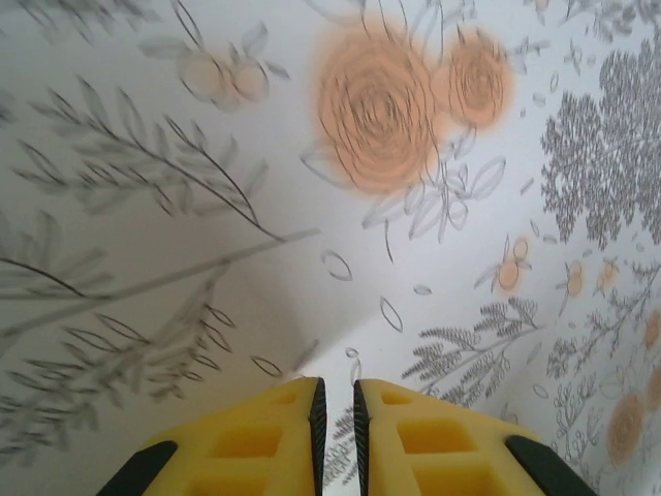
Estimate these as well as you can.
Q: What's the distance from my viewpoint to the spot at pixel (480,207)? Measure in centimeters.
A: 13.4 cm.
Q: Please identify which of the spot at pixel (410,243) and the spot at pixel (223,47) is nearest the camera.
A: The spot at pixel (223,47).
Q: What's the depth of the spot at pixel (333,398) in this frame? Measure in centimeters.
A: 10.9 cm.
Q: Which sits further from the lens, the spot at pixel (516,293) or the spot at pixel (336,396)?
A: The spot at pixel (516,293).
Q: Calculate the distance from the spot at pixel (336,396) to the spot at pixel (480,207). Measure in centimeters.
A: 7.7 cm.
